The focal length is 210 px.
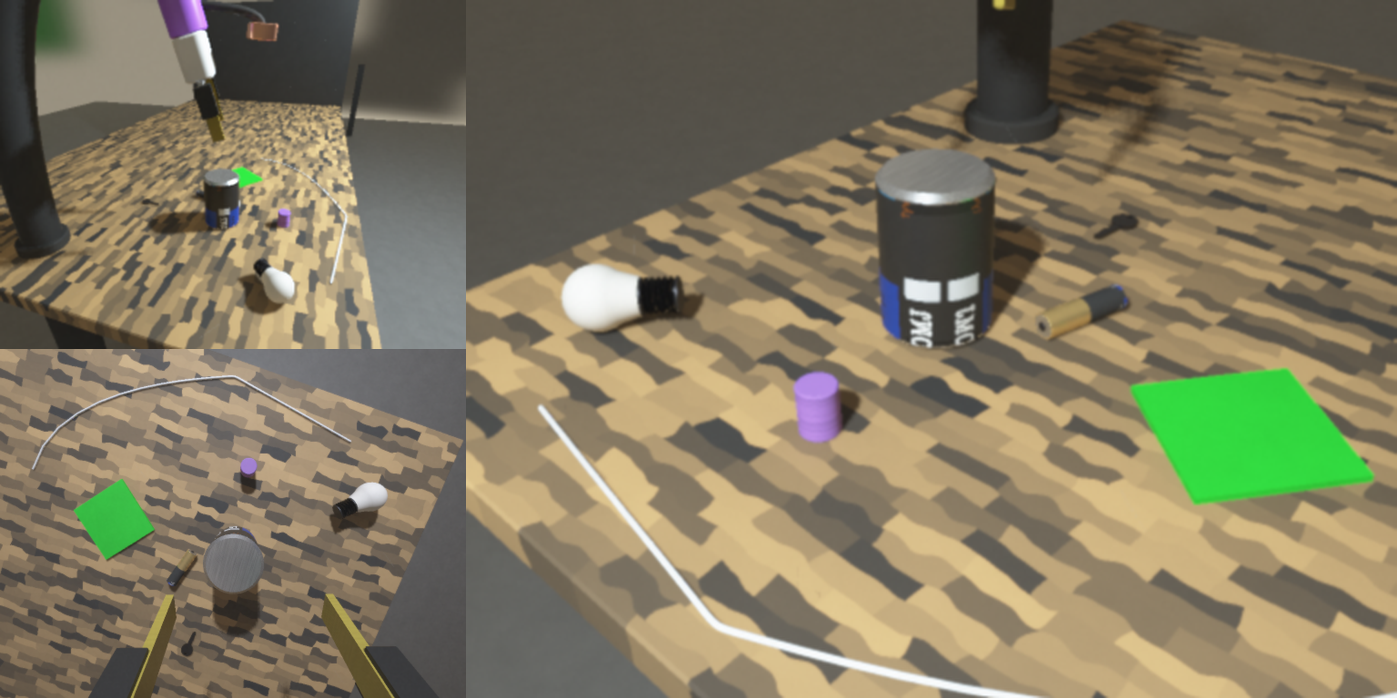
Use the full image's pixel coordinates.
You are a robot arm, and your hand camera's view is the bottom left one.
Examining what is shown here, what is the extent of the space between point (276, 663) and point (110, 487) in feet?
1.384

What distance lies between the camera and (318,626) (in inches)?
14.32

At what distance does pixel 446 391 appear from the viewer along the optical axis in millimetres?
1061

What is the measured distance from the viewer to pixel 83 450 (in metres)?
0.354

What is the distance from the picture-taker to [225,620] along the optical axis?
0.369 m

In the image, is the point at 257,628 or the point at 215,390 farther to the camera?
the point at 257,628

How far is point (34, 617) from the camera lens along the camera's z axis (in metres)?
0.380

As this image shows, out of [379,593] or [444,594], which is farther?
[444,594]

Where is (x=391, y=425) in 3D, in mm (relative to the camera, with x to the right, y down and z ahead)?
(254, -158, 334)

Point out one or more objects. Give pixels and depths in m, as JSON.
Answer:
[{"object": "battery", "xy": [181, 567], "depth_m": 0.345}, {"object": "key", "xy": [189, 646], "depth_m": 0.371}, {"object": "bulb", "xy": [361, 499], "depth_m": 0.308}, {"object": "can", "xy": [233, 561], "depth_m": 0.248}, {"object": "tile", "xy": [114, 519], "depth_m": 0.356}, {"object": "cylinder", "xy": [248, 467], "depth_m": 0.315}]

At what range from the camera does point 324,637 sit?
1.198 feet

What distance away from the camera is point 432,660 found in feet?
3.846

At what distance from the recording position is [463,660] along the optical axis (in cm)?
116.6

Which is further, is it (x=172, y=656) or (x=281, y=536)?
(x=172, y=656)

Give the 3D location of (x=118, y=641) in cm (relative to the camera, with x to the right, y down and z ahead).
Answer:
(-20.7, 21.3, 37.9)

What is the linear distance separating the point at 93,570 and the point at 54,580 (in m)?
0.077

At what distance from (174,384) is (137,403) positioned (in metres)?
0.067

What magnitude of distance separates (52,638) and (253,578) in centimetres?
40.6
